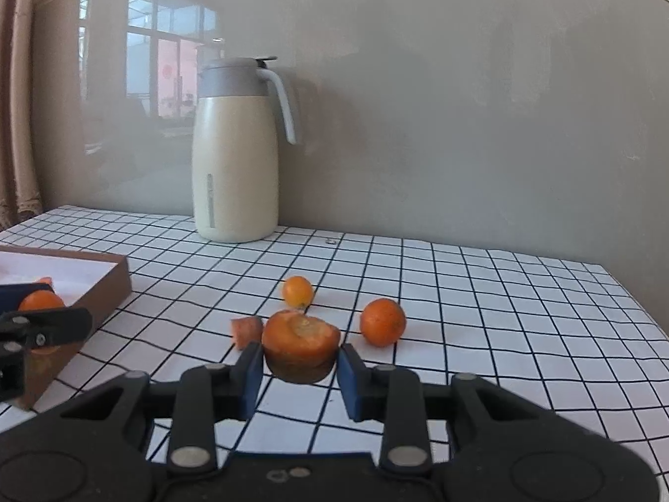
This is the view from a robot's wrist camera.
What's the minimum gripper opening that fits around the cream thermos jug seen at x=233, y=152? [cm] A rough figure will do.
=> 13 centimetres.
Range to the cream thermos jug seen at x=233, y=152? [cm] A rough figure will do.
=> 49 centimetres.
